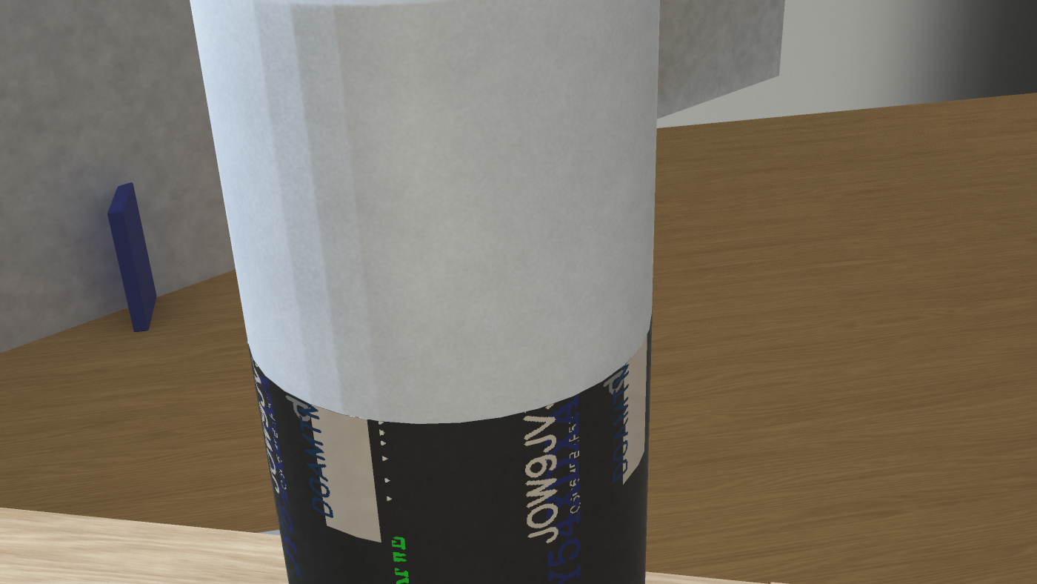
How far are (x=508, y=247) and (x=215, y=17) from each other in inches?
2.47

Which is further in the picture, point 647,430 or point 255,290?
point 647,430

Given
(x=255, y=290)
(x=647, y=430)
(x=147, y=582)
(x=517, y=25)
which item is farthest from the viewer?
(x=147, y=582)

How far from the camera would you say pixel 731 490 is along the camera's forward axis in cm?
267.8

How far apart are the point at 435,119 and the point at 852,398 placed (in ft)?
9.825

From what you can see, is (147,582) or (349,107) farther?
(147,582)

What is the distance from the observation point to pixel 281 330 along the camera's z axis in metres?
0.209

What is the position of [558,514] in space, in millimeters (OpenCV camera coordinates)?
(8, 45, 223)

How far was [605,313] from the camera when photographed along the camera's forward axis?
0.690ft

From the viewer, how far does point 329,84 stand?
6.99 inches

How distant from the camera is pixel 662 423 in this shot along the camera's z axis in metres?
2.935

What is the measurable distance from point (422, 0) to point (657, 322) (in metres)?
3.276

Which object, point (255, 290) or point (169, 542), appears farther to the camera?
point (169, 542)

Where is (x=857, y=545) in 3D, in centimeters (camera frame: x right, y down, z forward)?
(76.1, 56.8, 249.0)

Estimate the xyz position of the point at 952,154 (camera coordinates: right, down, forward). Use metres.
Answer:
(1.790, -0.566, 4.568)

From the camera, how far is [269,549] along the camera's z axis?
410 mm

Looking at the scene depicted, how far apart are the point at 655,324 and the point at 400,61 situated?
326.3 cm

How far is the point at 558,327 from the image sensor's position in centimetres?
20.3

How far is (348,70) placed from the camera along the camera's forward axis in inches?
6.91

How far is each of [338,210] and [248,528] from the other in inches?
100.85

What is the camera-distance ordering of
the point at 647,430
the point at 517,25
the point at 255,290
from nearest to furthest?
the point at 517,25 < the point at 255,290 < the point at 647,430

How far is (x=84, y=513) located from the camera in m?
2.683

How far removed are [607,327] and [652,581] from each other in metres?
0.201
